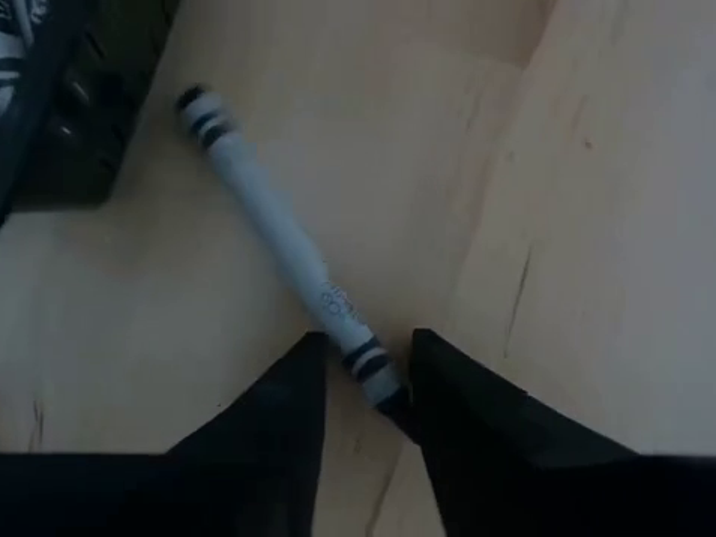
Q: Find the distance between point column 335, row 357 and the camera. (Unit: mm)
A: approx. 102 millimetres
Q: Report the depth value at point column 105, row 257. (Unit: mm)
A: approx. 98 millimetres
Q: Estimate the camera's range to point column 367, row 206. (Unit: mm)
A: approx. 104 millimetres
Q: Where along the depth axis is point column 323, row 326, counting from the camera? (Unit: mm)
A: approx. 99 millimetres
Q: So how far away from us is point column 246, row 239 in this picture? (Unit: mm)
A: approx. 101 millimetres
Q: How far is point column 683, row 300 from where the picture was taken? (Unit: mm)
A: approx. 109 millimetres
